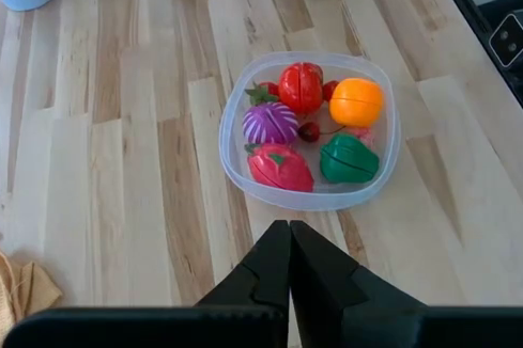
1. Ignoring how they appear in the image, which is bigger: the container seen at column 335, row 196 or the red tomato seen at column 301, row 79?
The container.
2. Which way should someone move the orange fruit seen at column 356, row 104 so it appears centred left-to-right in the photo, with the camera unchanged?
Left.
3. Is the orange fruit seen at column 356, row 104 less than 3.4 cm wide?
Nope.
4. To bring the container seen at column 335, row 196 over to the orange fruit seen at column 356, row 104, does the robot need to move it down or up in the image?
Up.
